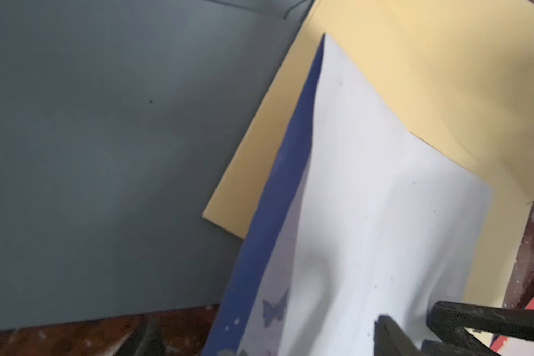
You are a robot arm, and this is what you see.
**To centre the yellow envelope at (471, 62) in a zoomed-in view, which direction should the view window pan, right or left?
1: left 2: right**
2

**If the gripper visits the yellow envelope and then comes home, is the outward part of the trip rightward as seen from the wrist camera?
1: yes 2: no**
1

